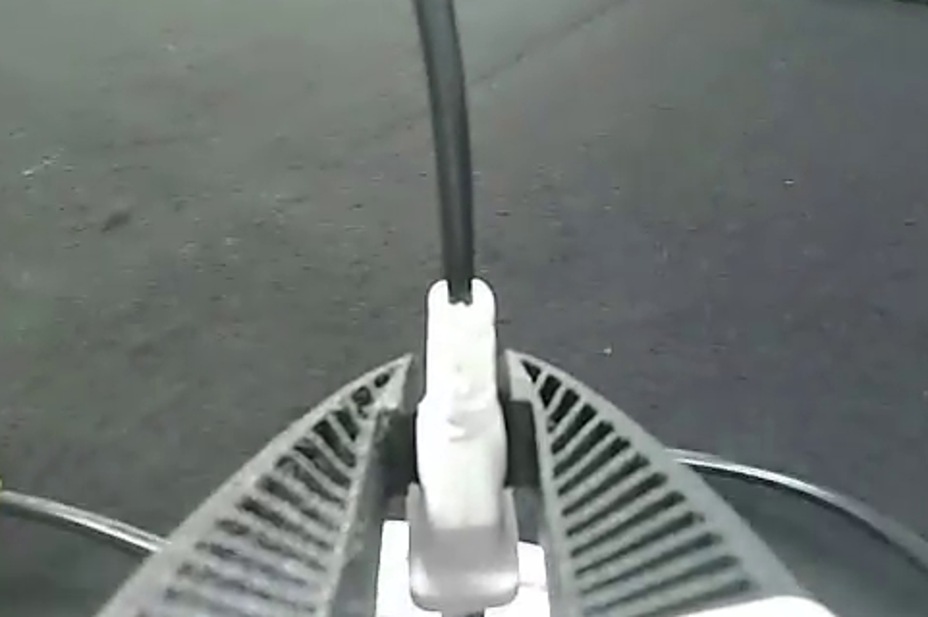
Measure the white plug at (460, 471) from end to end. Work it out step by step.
Real size ≈ 4.4 cm
Opposite edges: (456, 294), (465, 616)
Size in the image = √((465 - 456)² + (616 - 294)²) = 322 px
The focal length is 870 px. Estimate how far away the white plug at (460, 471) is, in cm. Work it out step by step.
Distance = focal length × real size / size in the image = 870 × 4.4 / 322 = 11.9 cm
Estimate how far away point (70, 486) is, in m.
0.188
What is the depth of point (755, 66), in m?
0.333
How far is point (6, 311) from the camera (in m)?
0.232
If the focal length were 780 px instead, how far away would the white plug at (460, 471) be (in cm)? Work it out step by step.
Distance = focal length × real size / size in the image = 780 × 4.4 / 322 = 10.7 cm
